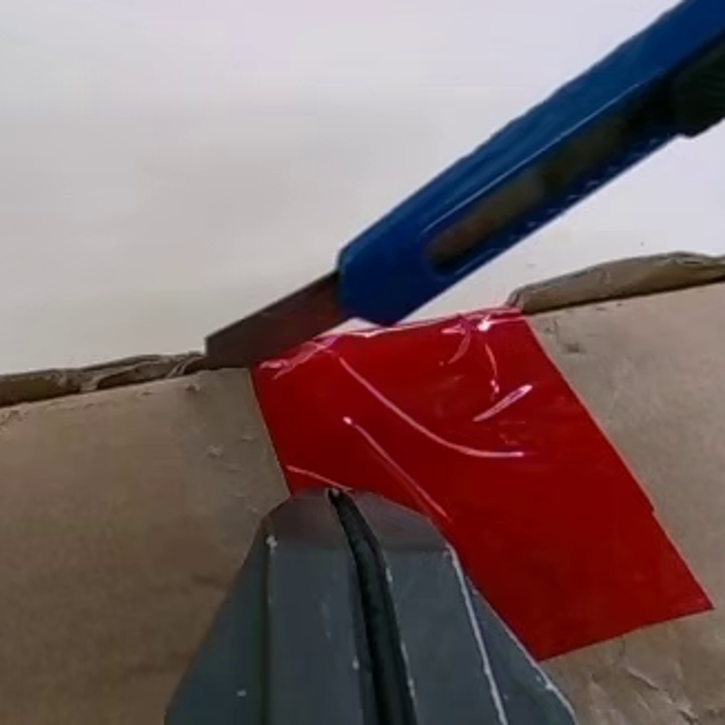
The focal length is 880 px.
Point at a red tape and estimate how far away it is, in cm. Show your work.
Position in the image: (477, 475)
Edge pixels: (360, 331), (575, 646)
Size in the image = √((575 - 360)² + (646 - 331)²) = 381 px
Real size ≈ 5.0 cm
Distance from the camera = focal length · real size / size in the image = 880 · 5.0 / 381 = 11.5 cm
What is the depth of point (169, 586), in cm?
10.2
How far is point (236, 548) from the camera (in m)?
0.106
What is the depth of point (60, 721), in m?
0.089
